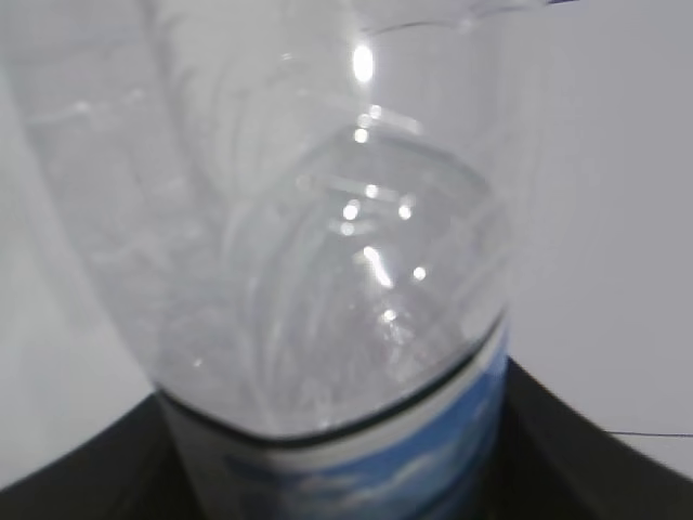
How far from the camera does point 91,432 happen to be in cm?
34.7

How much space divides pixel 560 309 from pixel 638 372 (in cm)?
5.5

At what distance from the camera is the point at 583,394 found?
12.58 inches

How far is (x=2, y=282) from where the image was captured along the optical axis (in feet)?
0.94

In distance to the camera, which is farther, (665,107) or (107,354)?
(107,354)

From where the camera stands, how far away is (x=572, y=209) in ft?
0.98

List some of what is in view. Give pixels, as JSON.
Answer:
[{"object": "bottle", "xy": [314, 250]}]

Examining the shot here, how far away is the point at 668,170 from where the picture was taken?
11.05 inches

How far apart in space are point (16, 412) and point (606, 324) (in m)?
0.33

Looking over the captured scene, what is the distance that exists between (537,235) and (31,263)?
291 mm

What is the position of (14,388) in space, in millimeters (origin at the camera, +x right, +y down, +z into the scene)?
(-179, 79, 287)

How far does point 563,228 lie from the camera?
0.30m

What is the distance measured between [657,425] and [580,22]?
23.0cm

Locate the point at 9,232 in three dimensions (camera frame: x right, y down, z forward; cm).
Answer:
(-18.5, -0.4, 29.3)

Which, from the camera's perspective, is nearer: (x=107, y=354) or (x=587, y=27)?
(x=587, y=27)

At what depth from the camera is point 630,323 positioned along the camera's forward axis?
30.2cm

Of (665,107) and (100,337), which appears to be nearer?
(665,107)

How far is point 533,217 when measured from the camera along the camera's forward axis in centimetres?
30.6
